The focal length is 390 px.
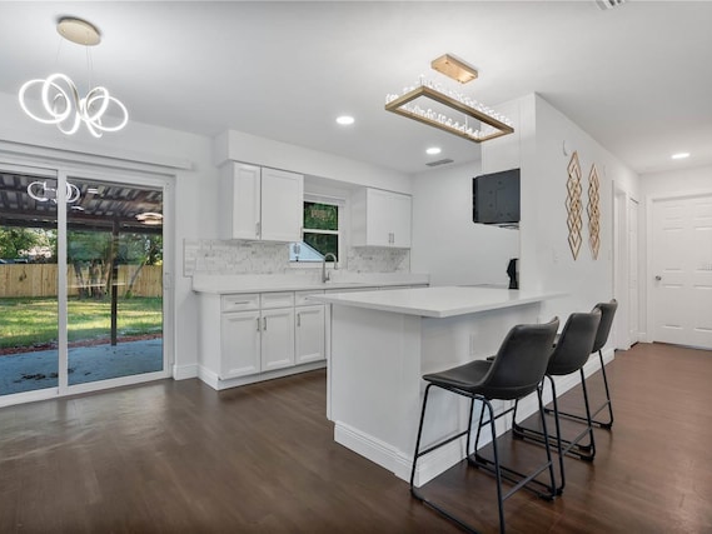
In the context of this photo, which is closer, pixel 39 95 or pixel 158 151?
pixel 39 95

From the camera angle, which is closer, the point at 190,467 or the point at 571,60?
the point at 190,467

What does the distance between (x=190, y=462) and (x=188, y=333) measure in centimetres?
189

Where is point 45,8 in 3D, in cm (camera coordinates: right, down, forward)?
(-160, -133, 198)

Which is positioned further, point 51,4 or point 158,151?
point 158,151

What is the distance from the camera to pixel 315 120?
3.57 m

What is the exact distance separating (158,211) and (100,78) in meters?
1.40

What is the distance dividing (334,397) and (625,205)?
486cm

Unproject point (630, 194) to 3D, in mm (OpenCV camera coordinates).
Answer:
(3655, -970, 5360)

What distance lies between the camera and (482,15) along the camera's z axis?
6.84 feet

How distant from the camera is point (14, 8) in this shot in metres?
1.96

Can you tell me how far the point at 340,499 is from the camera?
1.89m

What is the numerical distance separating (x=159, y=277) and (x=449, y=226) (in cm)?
359

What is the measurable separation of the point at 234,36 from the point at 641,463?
335 cm

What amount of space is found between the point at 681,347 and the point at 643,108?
373cm

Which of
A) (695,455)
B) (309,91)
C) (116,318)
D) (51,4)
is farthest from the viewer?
(116,318)

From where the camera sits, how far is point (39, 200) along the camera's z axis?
3.21 meters

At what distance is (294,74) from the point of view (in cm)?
270

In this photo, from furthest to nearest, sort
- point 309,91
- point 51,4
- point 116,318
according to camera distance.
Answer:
point 116,318 > point 309,91 > point 51,4

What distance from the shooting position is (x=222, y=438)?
251 centimetres

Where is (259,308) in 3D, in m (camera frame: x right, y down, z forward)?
(-0.92, 0.39, 3.71)

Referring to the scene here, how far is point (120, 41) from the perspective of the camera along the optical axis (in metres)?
2.26

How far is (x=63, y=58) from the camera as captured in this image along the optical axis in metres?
2.45
